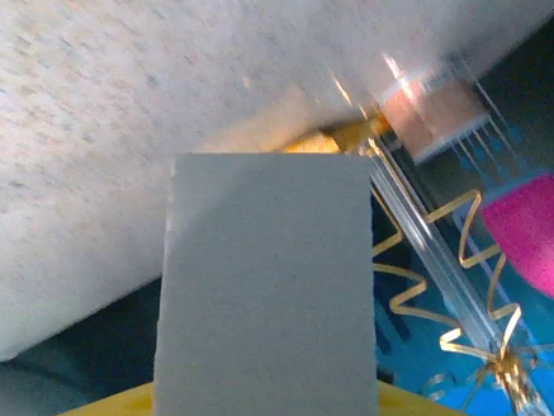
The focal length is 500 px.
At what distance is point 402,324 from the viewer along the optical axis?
2.834ft

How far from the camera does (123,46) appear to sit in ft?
0.52

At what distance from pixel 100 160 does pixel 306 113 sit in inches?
6.54

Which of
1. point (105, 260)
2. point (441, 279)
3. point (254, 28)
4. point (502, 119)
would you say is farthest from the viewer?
point (441, 279)

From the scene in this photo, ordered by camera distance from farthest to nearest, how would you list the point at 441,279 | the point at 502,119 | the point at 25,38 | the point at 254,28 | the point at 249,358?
the point at 441,279
the point at 502,119
the point at 254,28
the point at 25,38
the point at 249,358

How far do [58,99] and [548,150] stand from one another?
0.61m

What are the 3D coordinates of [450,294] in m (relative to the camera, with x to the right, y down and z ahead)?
(0.306, 0.154, 0.882)

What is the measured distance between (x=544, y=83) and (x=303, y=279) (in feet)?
2.00

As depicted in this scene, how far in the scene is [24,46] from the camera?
132 millimetres

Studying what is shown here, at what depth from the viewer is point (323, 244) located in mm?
71

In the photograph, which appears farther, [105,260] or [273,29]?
[105,260]

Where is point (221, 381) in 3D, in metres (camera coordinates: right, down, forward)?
(-0.007, 0.023, 0.065)

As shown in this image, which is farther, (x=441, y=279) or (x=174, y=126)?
(x=441, y=279)

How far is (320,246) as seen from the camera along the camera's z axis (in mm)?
71

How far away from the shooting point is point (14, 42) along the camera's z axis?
12.8cm

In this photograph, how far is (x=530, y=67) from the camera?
0.58 m

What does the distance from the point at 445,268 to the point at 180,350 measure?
2.874ft

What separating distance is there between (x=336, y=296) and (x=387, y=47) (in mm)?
276

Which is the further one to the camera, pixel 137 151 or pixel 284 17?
pixel 137 151

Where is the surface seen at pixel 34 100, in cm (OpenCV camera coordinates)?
(-7.9, -3.5, 15.7)

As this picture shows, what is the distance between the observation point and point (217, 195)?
2.85 inches

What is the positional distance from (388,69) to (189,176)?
32.0 cm

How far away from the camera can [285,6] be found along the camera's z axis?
7.70 inches
